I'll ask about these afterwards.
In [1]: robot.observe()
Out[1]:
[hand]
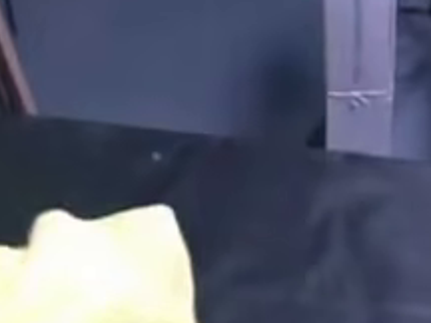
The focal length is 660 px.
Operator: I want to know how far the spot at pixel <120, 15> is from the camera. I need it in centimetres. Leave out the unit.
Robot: 264
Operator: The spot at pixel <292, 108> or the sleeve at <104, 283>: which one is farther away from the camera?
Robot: spot at pixel <292, 108>
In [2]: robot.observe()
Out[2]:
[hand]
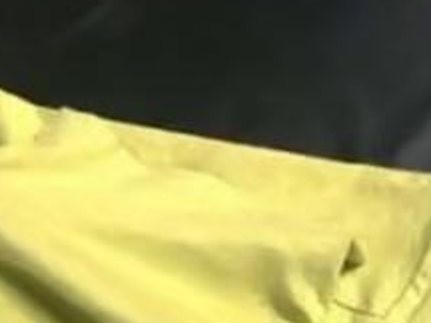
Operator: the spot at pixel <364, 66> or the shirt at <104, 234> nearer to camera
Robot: shirt at <104, 234>
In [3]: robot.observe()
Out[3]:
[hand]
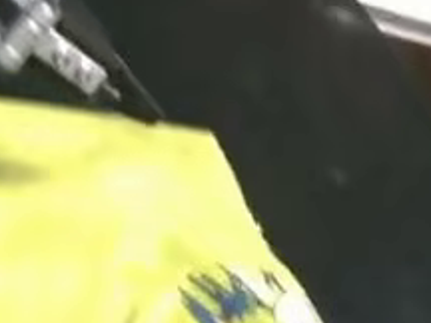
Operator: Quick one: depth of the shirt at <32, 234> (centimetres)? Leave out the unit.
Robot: 30
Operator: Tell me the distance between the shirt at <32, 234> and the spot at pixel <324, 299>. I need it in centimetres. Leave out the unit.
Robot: 18
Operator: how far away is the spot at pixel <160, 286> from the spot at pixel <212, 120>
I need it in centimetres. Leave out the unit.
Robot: 19
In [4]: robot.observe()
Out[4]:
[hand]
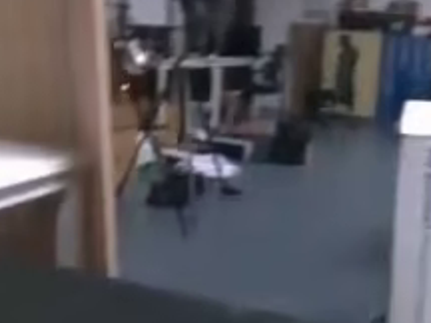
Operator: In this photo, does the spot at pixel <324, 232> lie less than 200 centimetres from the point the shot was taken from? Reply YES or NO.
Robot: NO
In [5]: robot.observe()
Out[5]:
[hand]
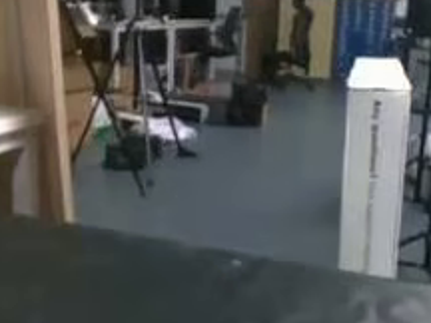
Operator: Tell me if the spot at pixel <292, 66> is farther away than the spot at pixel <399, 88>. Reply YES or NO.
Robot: YES
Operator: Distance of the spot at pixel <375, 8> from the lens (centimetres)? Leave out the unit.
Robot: 689
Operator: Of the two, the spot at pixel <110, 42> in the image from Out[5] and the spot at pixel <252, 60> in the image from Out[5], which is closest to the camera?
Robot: spot at pixel <110, 42> in the image from Out[5]
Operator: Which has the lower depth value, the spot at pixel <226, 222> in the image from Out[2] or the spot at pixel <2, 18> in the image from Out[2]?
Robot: spot at pixel <226, 222> in the image from Out[2]
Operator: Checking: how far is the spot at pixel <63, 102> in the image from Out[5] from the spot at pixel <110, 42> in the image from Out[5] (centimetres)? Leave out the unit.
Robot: 345
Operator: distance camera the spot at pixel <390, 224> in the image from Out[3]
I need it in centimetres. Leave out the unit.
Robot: 48
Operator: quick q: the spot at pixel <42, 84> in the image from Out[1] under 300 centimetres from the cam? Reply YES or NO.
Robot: YES
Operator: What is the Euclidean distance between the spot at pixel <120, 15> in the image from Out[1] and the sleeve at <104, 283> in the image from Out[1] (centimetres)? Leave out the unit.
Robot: 238
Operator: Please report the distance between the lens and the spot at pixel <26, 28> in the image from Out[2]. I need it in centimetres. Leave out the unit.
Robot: 41
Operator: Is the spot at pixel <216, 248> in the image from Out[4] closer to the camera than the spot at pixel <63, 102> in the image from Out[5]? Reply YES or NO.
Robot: NO
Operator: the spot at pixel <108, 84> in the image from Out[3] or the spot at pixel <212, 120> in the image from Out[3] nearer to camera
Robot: spot at pixel <108, 84> in the image from Out[3]
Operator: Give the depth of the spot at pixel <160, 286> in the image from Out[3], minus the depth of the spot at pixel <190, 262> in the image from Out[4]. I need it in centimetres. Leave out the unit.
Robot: -271
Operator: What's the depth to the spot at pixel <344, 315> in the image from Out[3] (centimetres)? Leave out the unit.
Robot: 39
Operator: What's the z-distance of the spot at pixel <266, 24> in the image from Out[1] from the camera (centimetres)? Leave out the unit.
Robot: 243
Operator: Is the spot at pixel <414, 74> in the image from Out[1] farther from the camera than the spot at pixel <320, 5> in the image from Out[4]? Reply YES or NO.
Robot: NO
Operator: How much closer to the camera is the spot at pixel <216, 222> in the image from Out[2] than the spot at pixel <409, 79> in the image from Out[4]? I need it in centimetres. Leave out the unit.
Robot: 674
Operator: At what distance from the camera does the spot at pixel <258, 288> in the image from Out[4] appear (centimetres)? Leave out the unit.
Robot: 274
